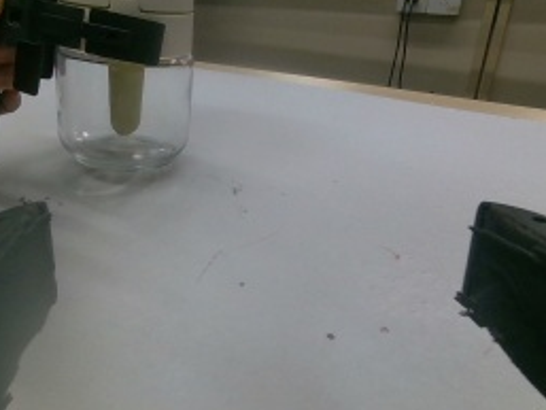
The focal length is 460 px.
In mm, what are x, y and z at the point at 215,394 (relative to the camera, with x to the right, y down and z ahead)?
(-20, 66, 162)

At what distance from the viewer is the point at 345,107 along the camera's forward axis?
41.8 centimetres

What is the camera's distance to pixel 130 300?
0.199 meters

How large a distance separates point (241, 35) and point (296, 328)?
162.1 cm

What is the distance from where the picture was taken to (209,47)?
1742 mm

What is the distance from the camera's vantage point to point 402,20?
4.670 ft

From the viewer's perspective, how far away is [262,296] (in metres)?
0.205

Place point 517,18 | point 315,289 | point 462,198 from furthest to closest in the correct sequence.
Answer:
point 517,18
point 462,198
point 315,289

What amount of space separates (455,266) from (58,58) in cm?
24.5

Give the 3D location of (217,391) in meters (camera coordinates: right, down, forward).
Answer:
(-0.020, 0.066, 0.163)

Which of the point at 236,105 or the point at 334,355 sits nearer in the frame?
the point at 334,355

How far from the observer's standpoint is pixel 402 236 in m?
0.247

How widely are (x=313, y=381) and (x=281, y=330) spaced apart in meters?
0.026

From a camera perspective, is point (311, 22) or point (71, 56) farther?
point (311, 22)

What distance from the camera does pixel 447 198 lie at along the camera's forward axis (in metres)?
0.282

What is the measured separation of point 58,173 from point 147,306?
155 millimetres

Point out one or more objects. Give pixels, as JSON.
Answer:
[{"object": "clear glass jar", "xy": [124, 111]}]

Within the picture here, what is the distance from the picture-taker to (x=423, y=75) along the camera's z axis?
1.476 meters
